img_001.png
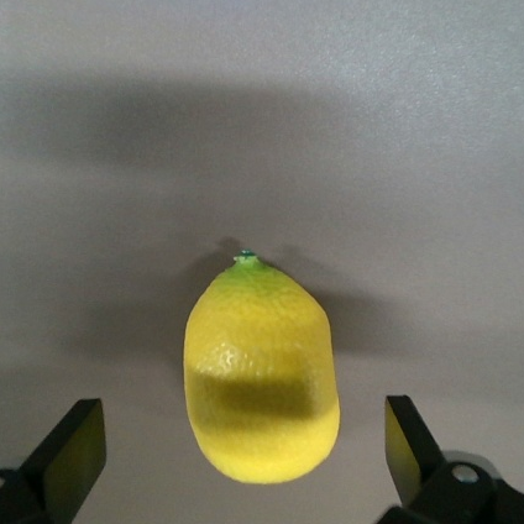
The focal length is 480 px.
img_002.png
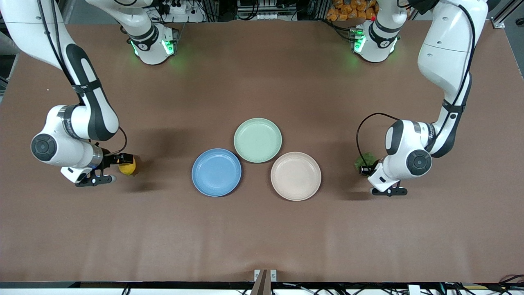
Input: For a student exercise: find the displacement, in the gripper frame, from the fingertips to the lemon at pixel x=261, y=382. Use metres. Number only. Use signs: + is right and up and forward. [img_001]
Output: (+0.005, +0.009, -0.003)
